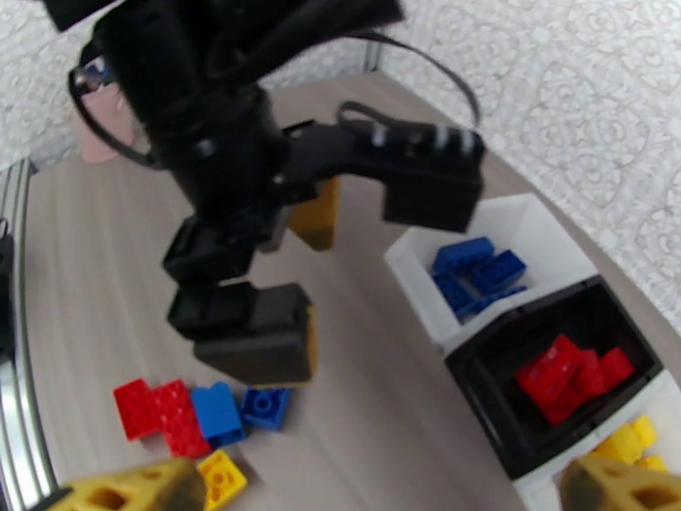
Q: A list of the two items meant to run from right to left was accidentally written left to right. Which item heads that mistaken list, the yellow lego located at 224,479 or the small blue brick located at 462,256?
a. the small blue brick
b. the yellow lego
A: b
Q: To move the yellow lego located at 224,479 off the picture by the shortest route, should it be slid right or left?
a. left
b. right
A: a
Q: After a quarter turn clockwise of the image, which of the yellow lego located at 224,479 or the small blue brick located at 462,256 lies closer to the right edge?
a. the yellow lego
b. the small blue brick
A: b
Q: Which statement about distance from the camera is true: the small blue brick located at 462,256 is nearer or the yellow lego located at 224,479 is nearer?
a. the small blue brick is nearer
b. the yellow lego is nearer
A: b
